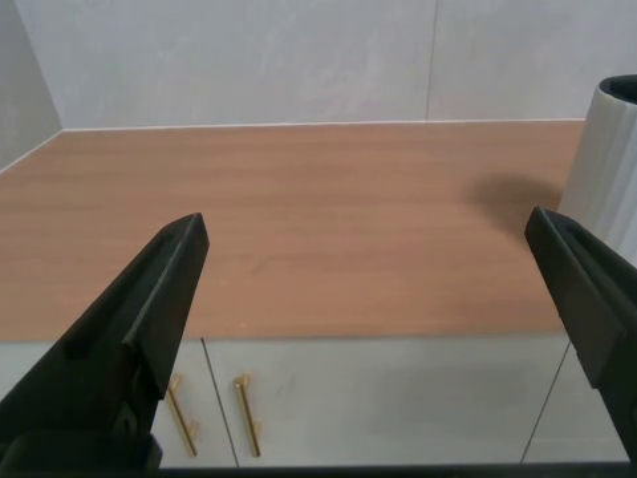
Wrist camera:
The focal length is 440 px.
How much farther the point at 235,456 is than the point at 321,329 from the camera: 167 millimeters.
The point at 544,56 is at a depth of 846 millimeters.
Compared with the point at 296,331, the point at 479,28 is farther from the lens by 390 millimeters.
